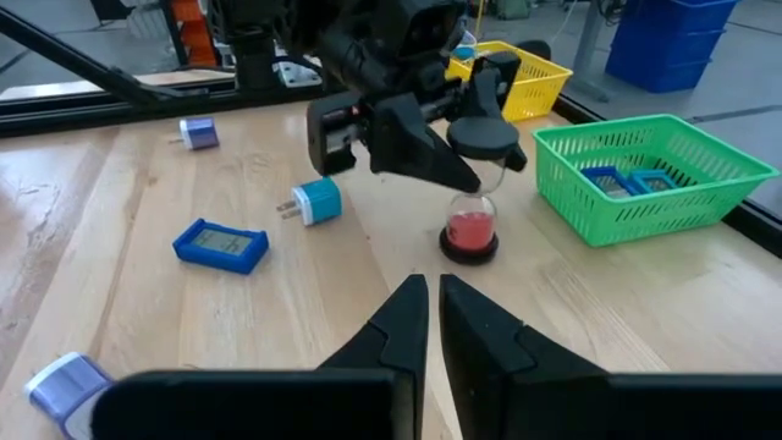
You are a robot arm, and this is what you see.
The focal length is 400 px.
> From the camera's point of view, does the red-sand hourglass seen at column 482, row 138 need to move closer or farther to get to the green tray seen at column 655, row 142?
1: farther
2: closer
1
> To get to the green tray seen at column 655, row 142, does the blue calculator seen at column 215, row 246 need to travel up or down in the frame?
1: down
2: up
2
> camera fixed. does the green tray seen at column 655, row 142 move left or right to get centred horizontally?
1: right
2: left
2
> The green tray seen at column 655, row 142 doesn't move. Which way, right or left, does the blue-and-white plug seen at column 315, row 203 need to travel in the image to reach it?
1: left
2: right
2
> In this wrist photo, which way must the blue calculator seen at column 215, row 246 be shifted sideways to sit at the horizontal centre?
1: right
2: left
1
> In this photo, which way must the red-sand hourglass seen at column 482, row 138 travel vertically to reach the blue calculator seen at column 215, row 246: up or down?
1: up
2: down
2
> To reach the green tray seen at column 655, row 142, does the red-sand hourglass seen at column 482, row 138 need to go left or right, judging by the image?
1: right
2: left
1
